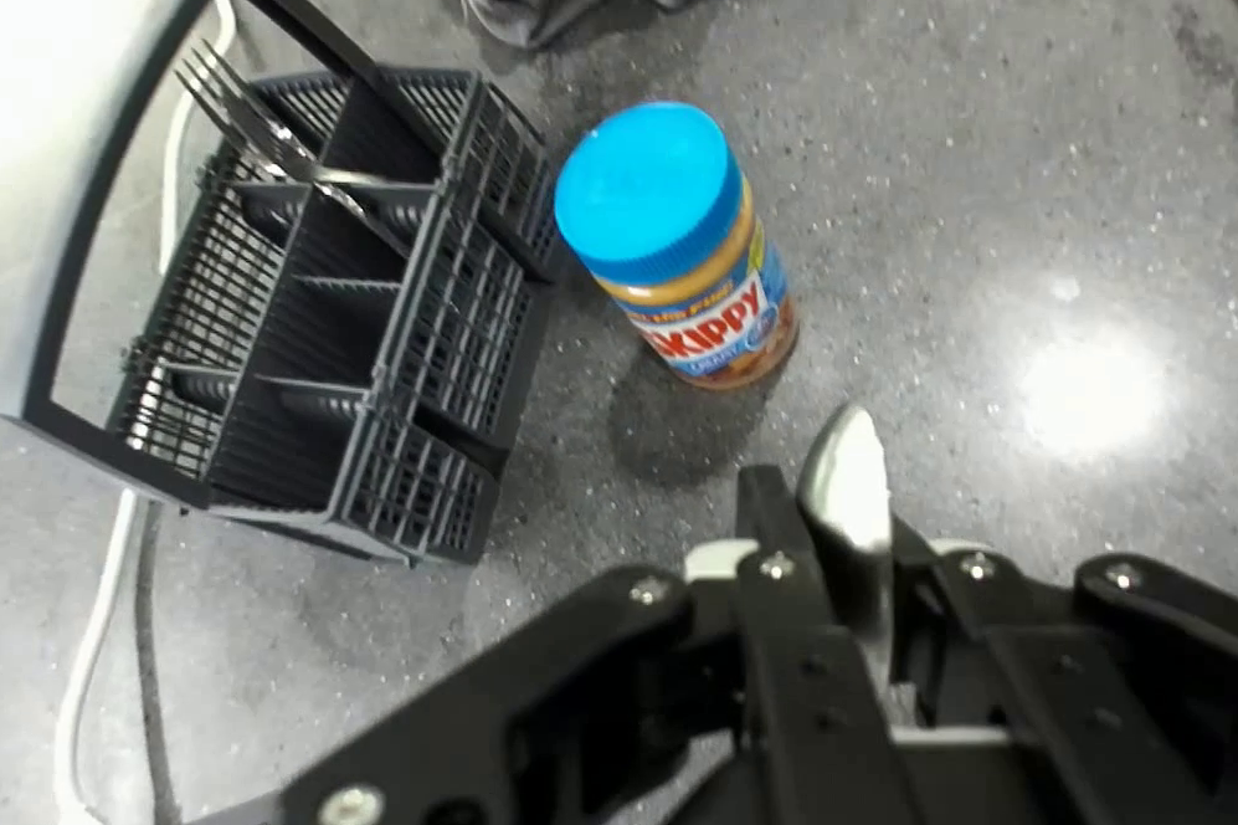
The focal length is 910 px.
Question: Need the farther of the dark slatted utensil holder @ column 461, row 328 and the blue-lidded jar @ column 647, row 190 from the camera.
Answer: The dark slatted utensil holder is farther.

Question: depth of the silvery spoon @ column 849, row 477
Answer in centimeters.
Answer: Maybe 15.5 cm.

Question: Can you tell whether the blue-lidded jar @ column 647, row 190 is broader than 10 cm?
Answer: nope

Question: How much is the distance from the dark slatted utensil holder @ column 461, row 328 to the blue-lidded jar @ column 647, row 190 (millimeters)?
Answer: I'd say 128 mm.

